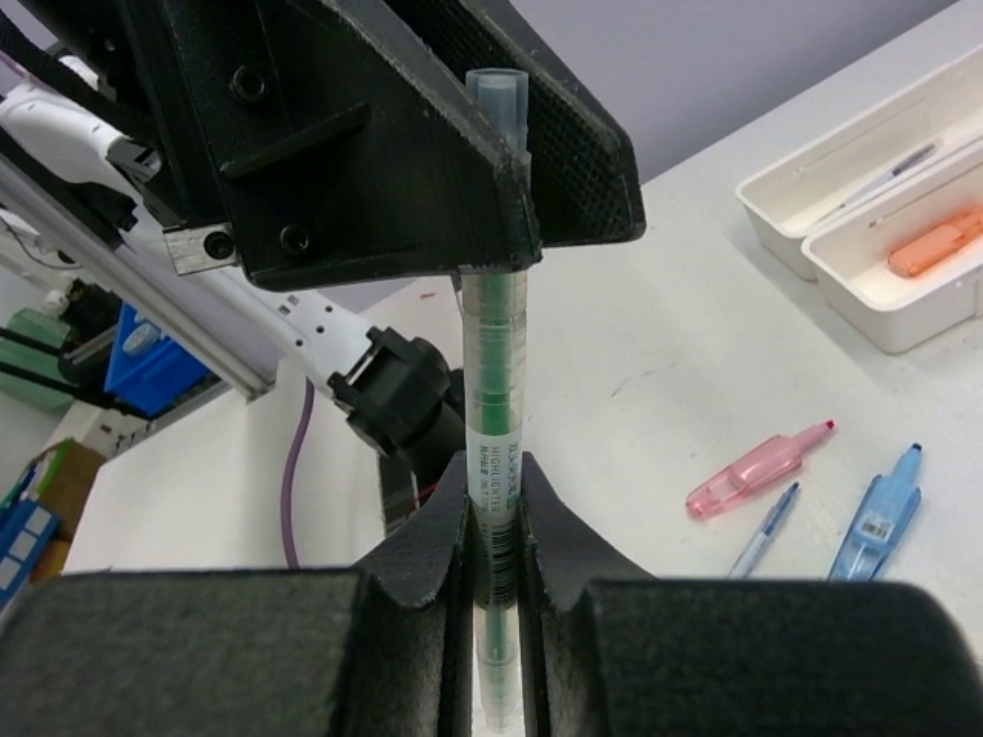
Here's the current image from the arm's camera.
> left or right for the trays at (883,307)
Right
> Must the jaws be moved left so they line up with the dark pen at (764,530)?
No
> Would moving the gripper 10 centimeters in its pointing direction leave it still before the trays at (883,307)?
Yes
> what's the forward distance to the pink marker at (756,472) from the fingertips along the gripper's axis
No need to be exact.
0.13 meters
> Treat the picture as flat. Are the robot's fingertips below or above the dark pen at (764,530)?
Above
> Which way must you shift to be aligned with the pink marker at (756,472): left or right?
Right
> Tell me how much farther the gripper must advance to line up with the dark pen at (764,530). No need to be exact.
0.09 meters
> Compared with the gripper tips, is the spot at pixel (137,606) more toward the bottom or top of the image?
Bottom
